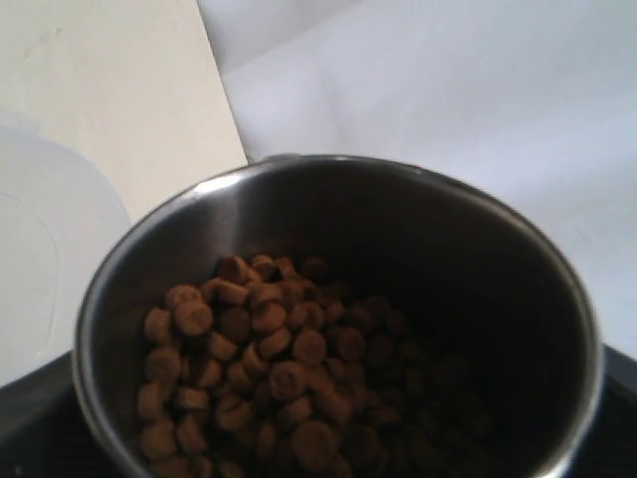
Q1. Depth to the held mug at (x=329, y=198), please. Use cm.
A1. 12 cm or so.

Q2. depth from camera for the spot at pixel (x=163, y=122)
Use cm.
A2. Somewhere near 41 cm.

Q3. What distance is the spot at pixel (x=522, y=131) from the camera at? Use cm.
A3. The depth is 35 cm.

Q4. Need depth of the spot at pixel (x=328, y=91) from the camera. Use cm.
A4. 43 cm from the camera.

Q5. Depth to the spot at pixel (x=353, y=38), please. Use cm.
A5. The depth is 41 cm.

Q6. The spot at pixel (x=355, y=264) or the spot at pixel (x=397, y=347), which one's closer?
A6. The spot at pixel (x=397, y=347), I think.

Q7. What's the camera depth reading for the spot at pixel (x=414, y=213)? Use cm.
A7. The camera is 12 cm from the spot at pixel (x=414, y=213).

